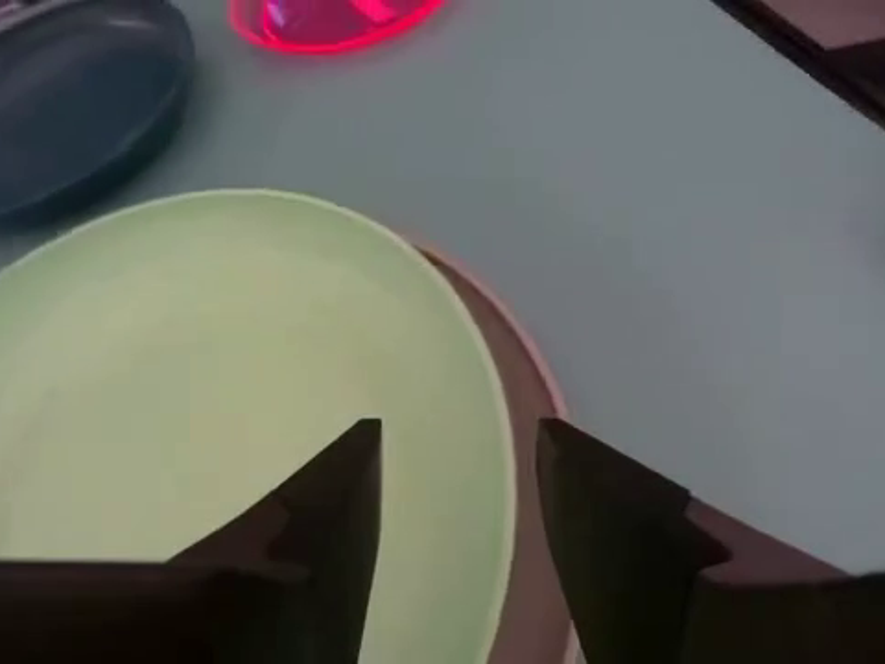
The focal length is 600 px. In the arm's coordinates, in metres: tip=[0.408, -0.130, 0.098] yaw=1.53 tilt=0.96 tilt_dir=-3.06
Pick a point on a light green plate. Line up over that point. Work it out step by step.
Light green plate: pixel (152, 367)
Where the gripper would land: (482, 540)
Error right in the image ≈ -0.132 m
Error up in the image ≈ 0.084 m
Image right, in the arm's axes = (cos(yaw), sin(yaw)) = (cos(1.53), sin(1.53)) = (0.041, 0.999)
Image up, in the arm's axes = (-sin(yaw), cos(yaw)) = (-0.999, 0.041)
Move = error right * image right + error up * image up = -0.132 * (0.041, 0.999) + 0.084 * (-0.999, 0.041) = (-0.089, -0.128) m
Goal = tip + move = (0.408, -0.130) + (-0.089, -0.128) = (0.319, -0.258) m
Length of the move = sqrt((-0.089)^2 + (-0.128)^2) = 0.156 m
Already lined up (within 0.02 m)? 0.156 >= 0.02, so no
